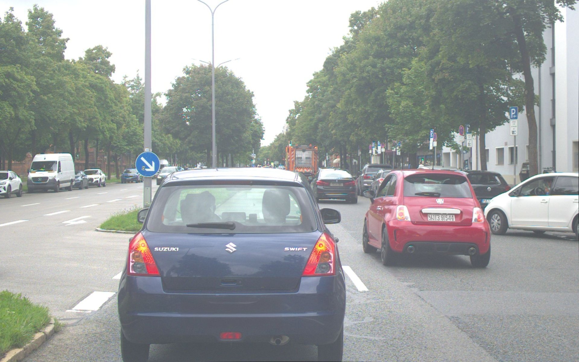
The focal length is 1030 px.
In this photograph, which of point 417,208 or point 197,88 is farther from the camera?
point 197,88

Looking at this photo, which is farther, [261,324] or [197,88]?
[197,88]

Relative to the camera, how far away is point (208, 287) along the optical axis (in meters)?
7.15

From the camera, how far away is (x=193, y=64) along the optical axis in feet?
258

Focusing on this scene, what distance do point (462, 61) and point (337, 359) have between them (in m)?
32.1

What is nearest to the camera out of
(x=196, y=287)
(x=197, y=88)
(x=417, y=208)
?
(x=196, y=287)

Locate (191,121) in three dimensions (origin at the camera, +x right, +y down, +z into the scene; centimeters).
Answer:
(-704, -406, 7534)

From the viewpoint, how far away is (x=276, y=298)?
7150 mm

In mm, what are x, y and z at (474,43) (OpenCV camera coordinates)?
(6060, -4312, 33520)

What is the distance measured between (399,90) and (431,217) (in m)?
37.8

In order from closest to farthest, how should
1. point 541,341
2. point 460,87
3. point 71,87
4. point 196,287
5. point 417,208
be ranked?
point 196,287 < point 541,341 < point 417,208 < point 460,87 < point 71,87

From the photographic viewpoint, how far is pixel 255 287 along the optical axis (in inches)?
280

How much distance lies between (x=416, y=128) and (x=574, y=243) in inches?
1214

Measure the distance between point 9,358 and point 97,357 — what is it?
0.73 m

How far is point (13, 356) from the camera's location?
7.67 metres

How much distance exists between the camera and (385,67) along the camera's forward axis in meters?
56.9

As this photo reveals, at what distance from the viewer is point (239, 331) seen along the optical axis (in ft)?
23.1

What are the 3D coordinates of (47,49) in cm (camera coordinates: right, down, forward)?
(-1590, -838, 6839)

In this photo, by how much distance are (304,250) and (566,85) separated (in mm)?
52382

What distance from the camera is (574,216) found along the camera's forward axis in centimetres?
2205

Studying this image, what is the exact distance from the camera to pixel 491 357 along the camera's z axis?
8270mm

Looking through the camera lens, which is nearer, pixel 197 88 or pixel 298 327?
pixel 298 327

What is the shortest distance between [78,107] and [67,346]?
225 feet
